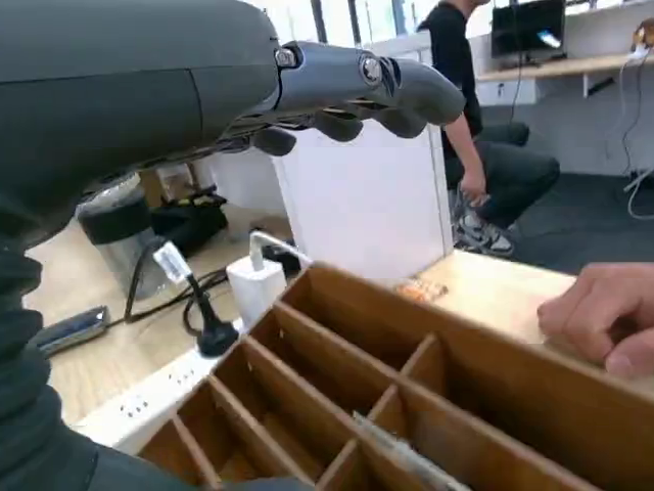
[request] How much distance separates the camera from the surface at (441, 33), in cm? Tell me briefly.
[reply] Looking through the camera, the surface at (441, 33) is about 152.8cm away.
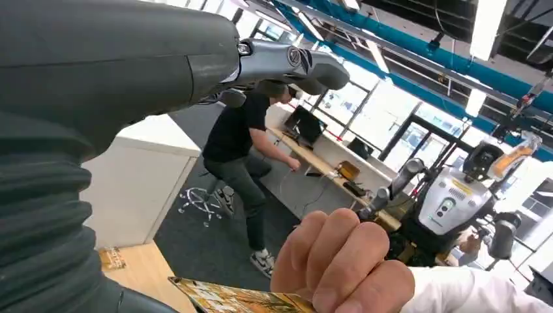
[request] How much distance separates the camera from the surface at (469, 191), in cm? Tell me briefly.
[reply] Looking through the camera, the surface at (469, 191) is about 152.4cm away.
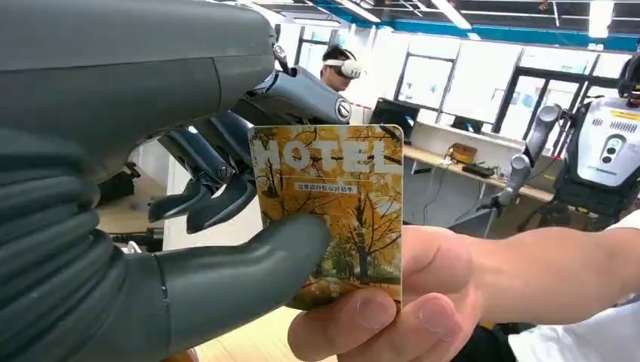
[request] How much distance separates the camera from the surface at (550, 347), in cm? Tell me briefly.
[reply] Looking through the camera, the surface at (550, 347) is about 68.3cm away.
